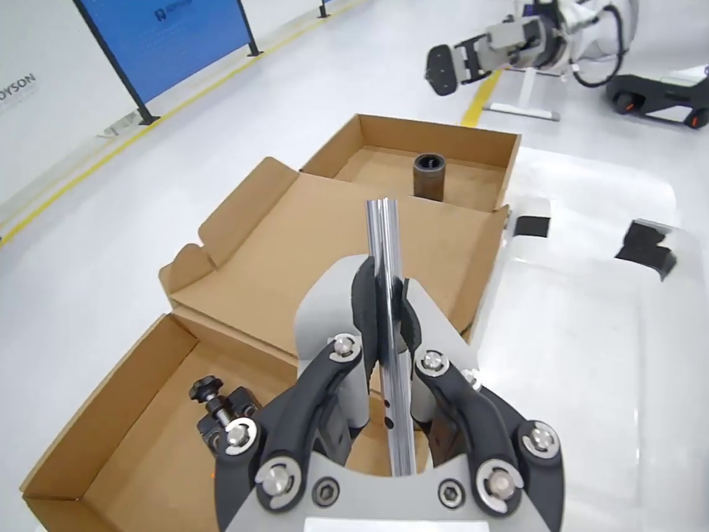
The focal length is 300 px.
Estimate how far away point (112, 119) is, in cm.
205.2
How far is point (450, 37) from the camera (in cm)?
282.3
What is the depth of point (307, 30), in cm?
333.8
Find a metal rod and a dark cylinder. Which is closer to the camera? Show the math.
Metal rod: at (382, 211), depth ≈ 12.7 cm
Dark cylinder: at (429, 166), depth ≈ 47.0 cm
Comparison: 12.7 < 47.0
Closer: metal rod
